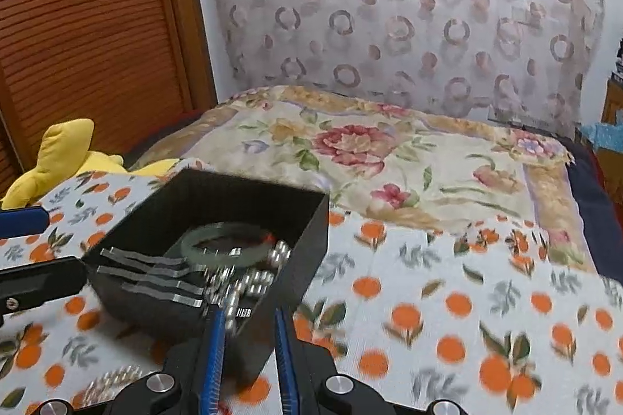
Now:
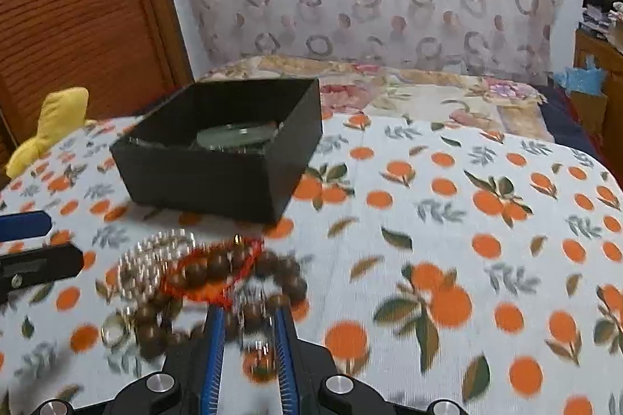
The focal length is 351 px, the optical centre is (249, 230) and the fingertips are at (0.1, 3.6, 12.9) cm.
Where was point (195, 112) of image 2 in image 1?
[187, 205]
